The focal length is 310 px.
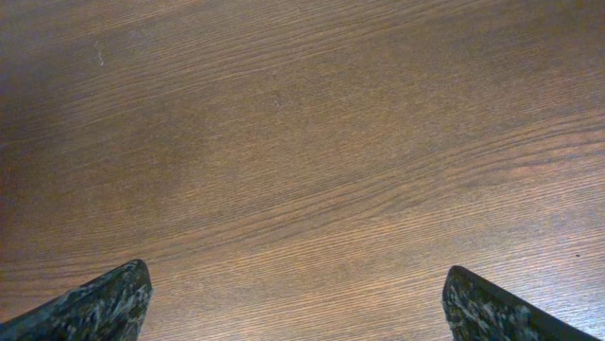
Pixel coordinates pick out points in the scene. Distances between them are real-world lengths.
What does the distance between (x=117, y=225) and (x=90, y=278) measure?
0.188ft

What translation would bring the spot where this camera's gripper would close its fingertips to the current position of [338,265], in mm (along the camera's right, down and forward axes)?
(33, 50, 178)

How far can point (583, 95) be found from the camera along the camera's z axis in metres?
0.271

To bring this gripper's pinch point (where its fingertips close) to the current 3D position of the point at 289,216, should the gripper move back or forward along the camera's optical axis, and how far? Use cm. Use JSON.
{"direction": "forward", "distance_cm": 19.1}

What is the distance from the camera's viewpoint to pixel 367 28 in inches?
12.14

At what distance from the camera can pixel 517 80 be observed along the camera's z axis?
0.281m

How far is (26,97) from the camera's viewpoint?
348 mm

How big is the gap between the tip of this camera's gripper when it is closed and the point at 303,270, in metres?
0.190

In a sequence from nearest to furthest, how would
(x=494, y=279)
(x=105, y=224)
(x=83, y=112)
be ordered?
(x=494, y=279)
(x=105, y=224)
(x=83, y=112)

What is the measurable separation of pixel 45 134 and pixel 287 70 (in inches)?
10.92

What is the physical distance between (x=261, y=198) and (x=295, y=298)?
0.096 m

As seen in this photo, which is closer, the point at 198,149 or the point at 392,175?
the point at 392,175

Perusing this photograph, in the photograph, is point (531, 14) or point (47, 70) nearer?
point (531, 14)

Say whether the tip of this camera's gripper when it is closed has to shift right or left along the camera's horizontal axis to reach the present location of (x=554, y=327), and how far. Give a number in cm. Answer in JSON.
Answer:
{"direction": "right", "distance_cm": 5.2}

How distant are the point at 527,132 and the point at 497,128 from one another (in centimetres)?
2.5

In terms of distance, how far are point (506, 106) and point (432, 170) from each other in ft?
0.295

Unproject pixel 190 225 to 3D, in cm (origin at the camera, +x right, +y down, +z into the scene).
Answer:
(-10.9, 5.3, 29.7)

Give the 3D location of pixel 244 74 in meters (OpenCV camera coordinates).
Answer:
(-0.061, -0.100, 0.317)

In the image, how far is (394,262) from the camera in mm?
268

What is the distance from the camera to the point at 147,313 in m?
0.288

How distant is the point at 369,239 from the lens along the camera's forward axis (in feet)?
0.899

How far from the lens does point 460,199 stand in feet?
0.885

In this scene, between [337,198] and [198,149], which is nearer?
[337,198]

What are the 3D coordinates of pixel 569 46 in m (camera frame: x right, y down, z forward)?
(0.245, -0.114, 0.280)

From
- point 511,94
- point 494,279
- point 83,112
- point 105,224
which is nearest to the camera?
point 494,279

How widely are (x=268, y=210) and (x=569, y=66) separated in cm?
30.5

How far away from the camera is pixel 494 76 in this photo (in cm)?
28.4
